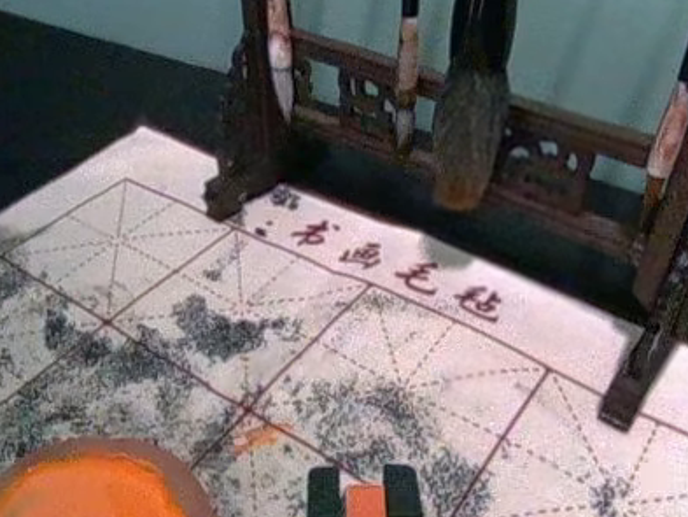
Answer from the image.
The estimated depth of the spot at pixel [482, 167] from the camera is 12 inches.
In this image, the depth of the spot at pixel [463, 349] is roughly 13 inches.
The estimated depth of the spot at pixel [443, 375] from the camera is 13 inches.
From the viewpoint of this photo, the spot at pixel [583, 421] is 12 inches away.
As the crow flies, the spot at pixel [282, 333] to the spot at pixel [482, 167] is 5 inches.
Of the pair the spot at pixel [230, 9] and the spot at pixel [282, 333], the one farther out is the spot at pixel [230, 9].
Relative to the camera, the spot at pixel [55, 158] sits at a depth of 19 inches.
